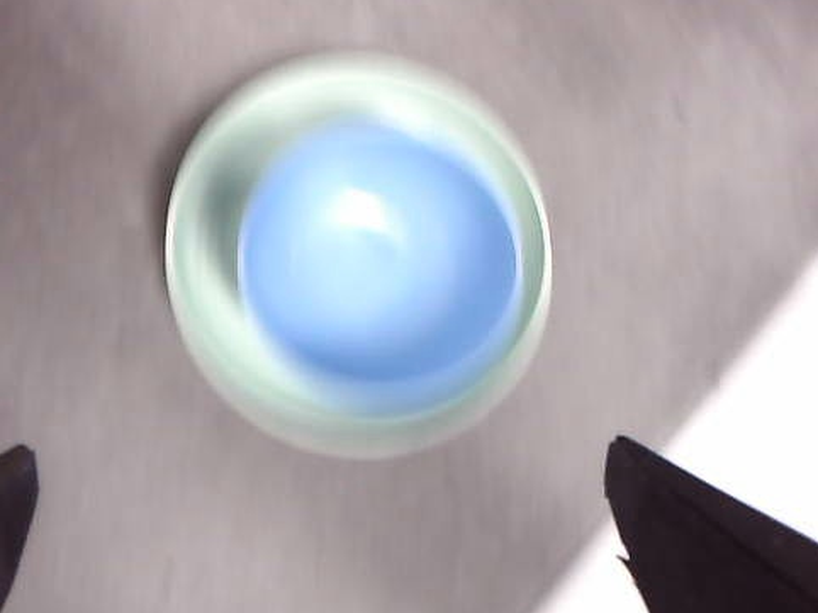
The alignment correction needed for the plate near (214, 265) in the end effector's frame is 5.7 cm left and 5.9 cm down.
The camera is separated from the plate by 38.9 cm.
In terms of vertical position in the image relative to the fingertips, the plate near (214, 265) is further up.
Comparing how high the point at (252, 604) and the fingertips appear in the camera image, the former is lower.
